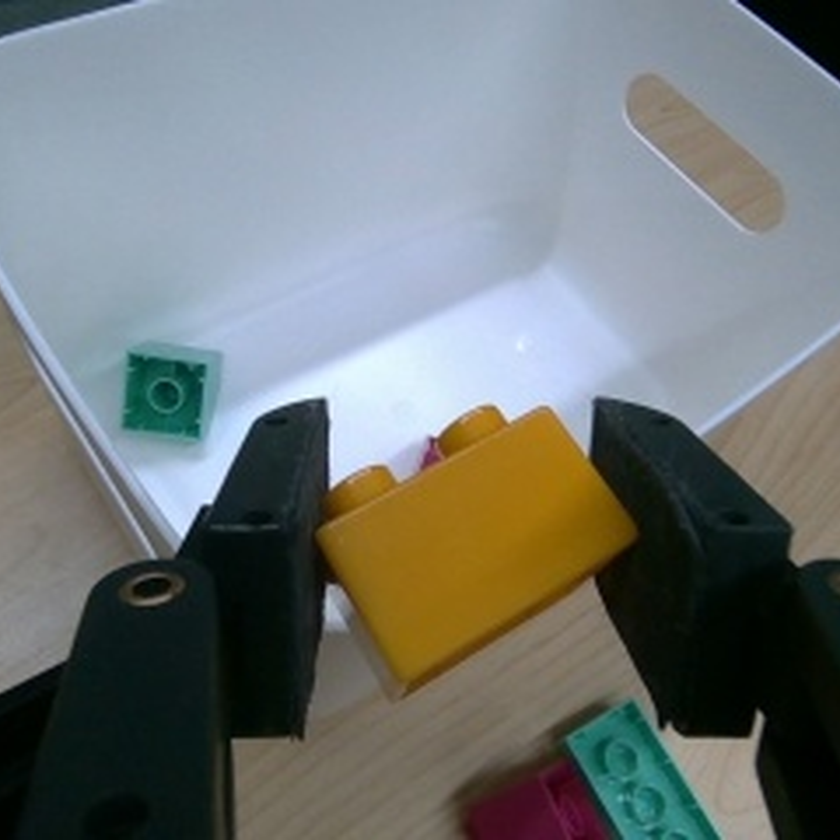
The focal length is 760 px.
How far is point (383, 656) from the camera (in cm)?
8.3
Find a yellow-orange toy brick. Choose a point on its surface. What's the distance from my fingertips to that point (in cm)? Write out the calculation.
Where the fingertips would meet: pixel (450, 471), depth ≈ 11.4 cm
Yellow-orange toy brick: pixel (477, 540), depth ≈ 8.8 cm
Ahead = object depth - fingertip depth = 8.8 - 11.4 = -2.6 cm
Right of the fingertips ≈ 0.1 cm
Down from the fingertips ≈ 0.6 cm
Total distance = sqrt(ahead^2 + right^2 + down^2) = sqrt((-2.6)^2 + 0.1^2 + 0.6^2) = 2.7 cm
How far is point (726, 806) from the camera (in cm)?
27.3
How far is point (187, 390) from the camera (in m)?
0.292
